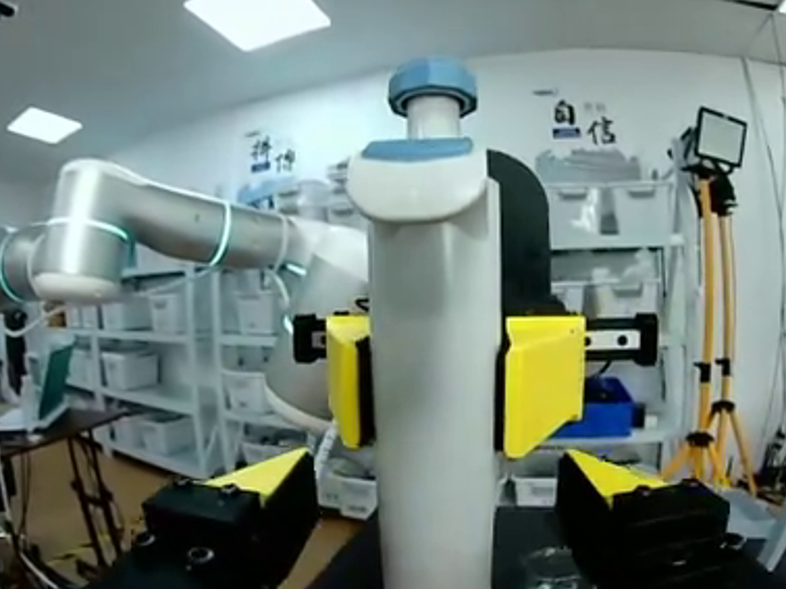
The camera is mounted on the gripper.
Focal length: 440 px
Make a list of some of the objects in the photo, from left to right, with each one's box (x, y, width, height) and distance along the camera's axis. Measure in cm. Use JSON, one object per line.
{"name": "white storage bin", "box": [102, 352, 58, 39], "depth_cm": 244.5}
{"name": "white storage bin", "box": [102, 298, 50, 33], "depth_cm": 250.5}
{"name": "white storage bin", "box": [110, 416, 33, 34], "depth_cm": 245.8}
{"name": "white storage bin", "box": [139, 414, 56, 42], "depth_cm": 239.6}
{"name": "white storage bin", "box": [148, 291, 39, 44], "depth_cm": 225.5}
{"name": "white storage bin", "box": [222, 370, 46, 44], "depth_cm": 211.4}
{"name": "white storage bin", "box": [235, 291, 44, 44], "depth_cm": 216.8}
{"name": "white storage bin", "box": [339, 477, 39, 43], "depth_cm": 184.2}
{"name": "white storage bin", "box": [514, 475, 43, 33], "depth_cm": 176.4}
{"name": "white storage bin", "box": [547, 185, 54, 65], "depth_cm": 180.0}
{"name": "blue plastic bin", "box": [553, 377, 81, 62], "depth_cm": 165.5}
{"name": "white storage bin", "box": [609, 179, 65, 65], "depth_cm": 170.0}
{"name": "yellow tripod", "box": [663, 173, 92, 322], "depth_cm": 147.8}

